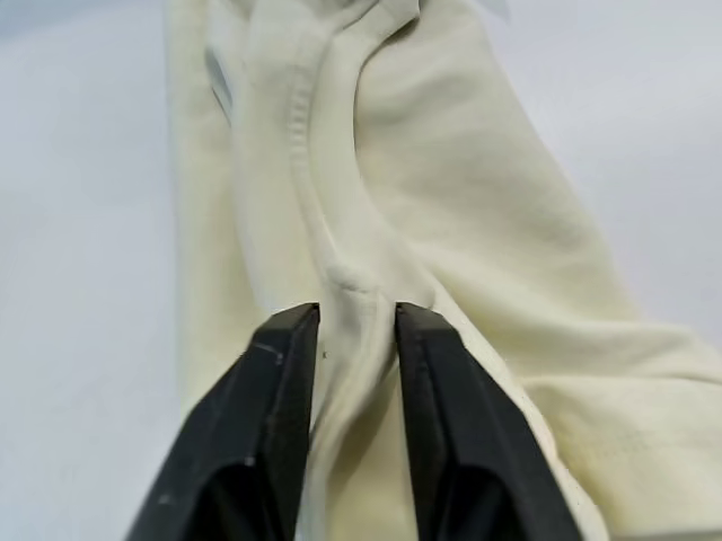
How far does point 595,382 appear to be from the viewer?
0.320ft

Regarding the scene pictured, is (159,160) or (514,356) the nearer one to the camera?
(514,356)

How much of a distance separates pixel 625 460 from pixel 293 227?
0.120 m

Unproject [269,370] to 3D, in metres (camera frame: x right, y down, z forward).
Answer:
(-0.017, 0.015, 0.066)

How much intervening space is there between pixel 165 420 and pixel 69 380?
40 millimetres

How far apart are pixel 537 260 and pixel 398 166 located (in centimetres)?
6.4

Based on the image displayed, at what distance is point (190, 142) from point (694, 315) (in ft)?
0.663

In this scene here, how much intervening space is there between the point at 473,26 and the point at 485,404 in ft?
0.590

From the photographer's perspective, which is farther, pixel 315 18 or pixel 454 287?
pixel 315 18

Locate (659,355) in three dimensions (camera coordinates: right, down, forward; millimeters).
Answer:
(89, 20, 102)

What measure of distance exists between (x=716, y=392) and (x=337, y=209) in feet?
0.423

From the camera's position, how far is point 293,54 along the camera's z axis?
0.146m

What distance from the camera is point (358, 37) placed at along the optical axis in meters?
0.156

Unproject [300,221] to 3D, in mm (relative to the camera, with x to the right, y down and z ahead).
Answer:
(-22, -25, 126)

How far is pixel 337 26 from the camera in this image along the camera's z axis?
0.507 ft

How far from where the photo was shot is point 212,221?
134 millimetres

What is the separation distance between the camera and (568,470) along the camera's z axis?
0.091 m

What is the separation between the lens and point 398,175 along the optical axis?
13.7 cm

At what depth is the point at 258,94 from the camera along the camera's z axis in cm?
14.1

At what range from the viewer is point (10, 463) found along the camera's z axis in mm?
110
